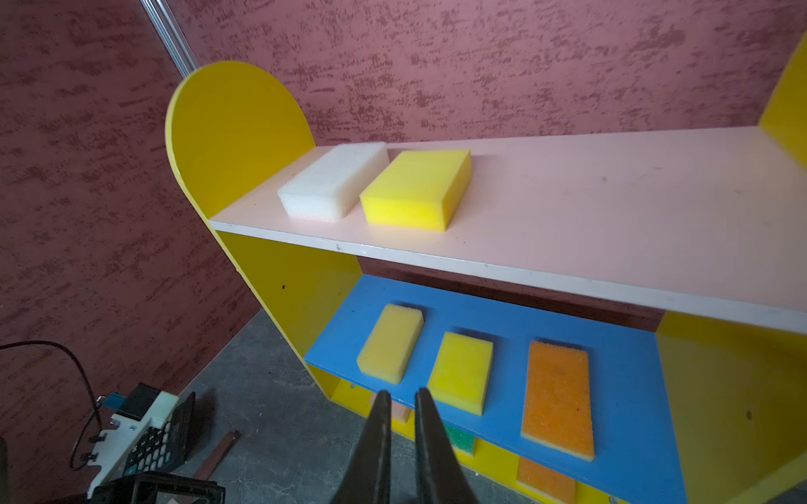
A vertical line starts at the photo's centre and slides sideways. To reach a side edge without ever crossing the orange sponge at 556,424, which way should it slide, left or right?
left
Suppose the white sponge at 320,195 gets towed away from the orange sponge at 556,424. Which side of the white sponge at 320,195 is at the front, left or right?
left
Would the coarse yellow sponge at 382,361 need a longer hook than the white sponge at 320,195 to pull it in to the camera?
yes
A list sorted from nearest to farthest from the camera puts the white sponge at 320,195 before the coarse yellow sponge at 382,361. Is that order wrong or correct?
correct
